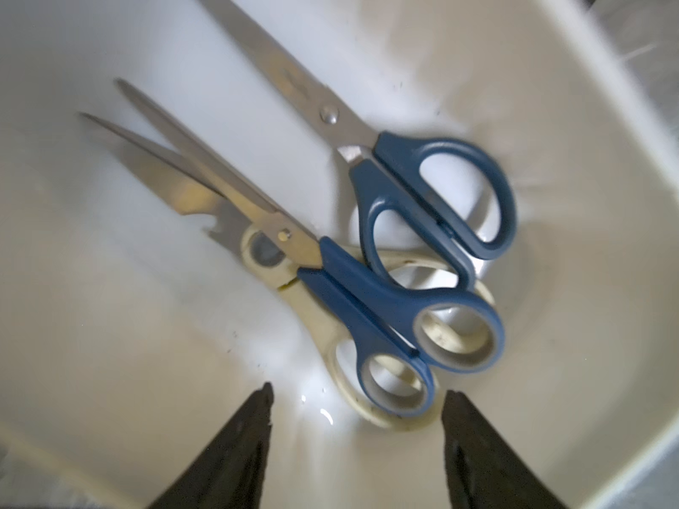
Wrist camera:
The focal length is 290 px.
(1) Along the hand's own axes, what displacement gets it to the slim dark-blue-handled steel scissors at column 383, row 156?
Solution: Right by 1.2 centimeters, up by 6.7 centimeters and forward by 5.5 centimeters.
